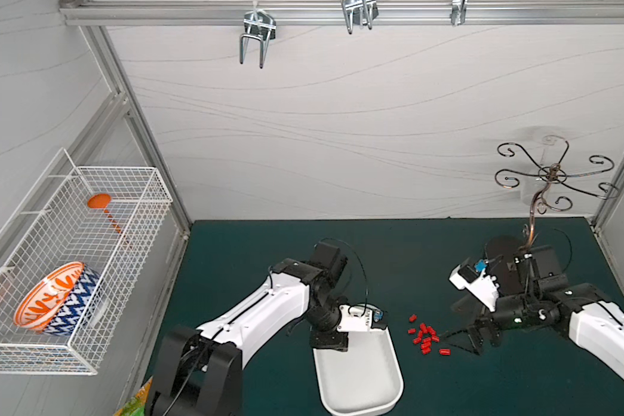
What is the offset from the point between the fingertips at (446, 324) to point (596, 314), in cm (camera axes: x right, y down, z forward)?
16.7, -4.5, -22.8
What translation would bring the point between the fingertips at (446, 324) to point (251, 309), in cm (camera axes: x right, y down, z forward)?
-29.3, -5.5, -25.2
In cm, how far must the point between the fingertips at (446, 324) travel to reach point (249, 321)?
40.0
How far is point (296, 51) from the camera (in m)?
0.89
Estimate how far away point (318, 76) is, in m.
0.94
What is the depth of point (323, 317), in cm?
77.0
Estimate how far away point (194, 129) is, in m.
1.03
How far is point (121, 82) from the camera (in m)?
0.92
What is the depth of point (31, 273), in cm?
67.3
